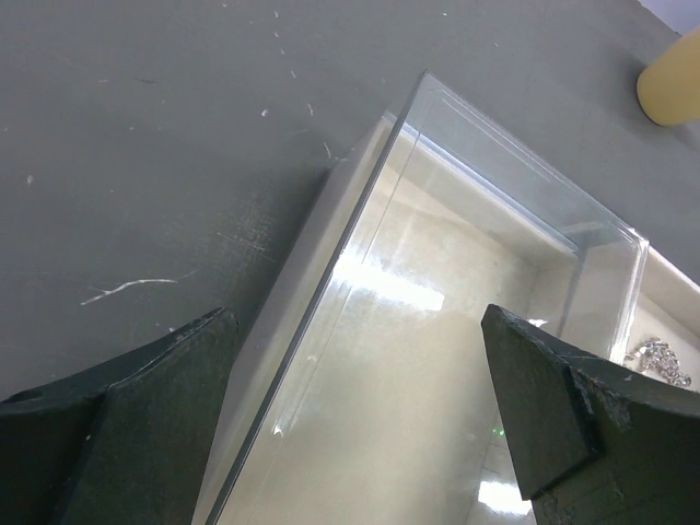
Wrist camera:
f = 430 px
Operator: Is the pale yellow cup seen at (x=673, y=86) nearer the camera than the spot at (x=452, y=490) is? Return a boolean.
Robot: False
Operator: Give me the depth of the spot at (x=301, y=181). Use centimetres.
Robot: 24.9
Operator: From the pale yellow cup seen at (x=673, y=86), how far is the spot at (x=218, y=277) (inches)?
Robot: 16.5
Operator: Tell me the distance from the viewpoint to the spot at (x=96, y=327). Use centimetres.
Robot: 19.5
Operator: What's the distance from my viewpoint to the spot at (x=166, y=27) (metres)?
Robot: 0.233
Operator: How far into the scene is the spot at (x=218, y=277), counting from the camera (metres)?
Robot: 0.221
